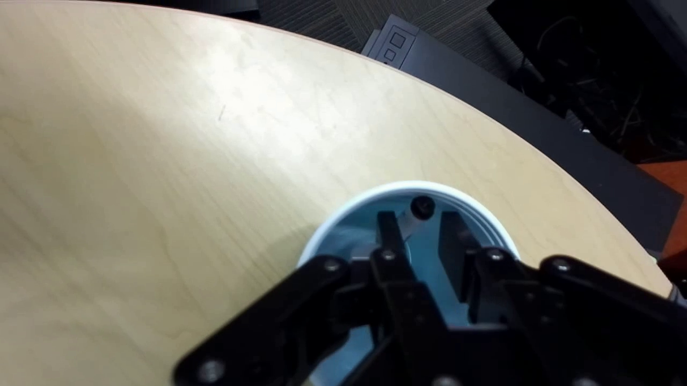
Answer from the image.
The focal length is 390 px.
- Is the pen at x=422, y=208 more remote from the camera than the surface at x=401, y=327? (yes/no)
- Yes
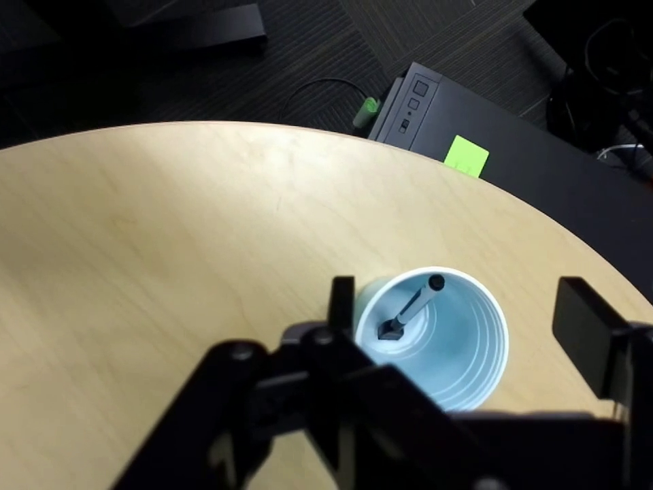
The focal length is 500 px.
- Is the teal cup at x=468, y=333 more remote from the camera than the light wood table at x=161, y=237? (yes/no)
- No
